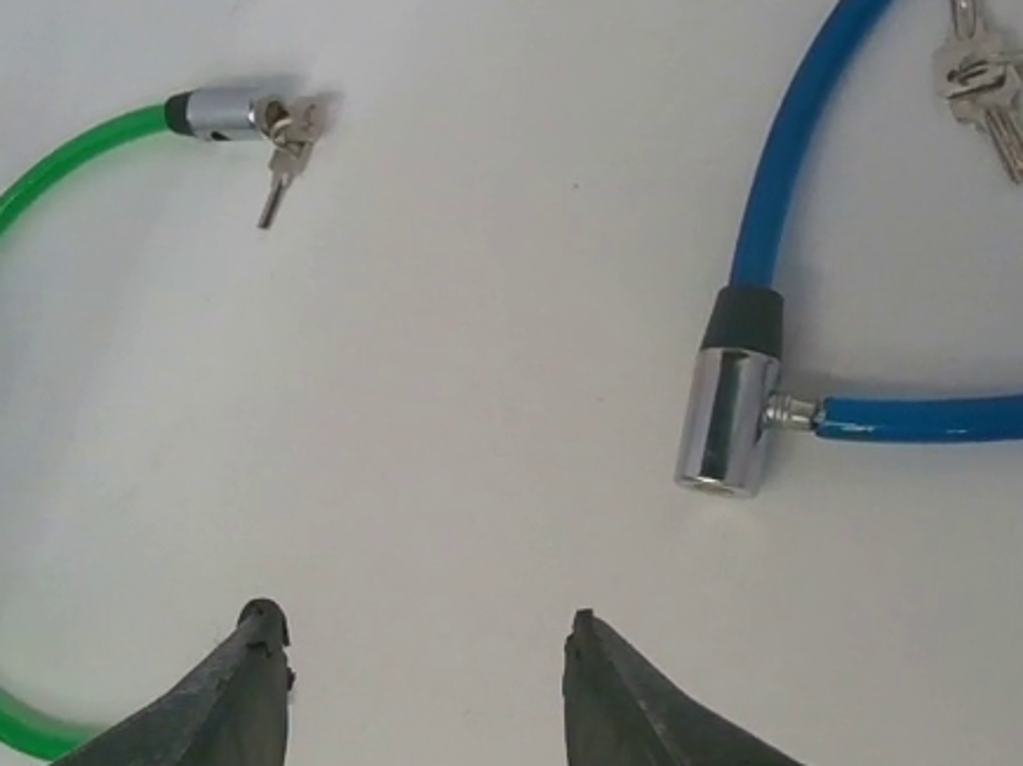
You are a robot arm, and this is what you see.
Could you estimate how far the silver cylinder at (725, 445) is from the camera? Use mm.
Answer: The depth is 287 millimetres.
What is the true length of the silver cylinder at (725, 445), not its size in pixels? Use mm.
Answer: It comes to about 41 millimetres.
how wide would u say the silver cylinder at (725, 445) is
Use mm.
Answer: It's about 24 millimetres across.
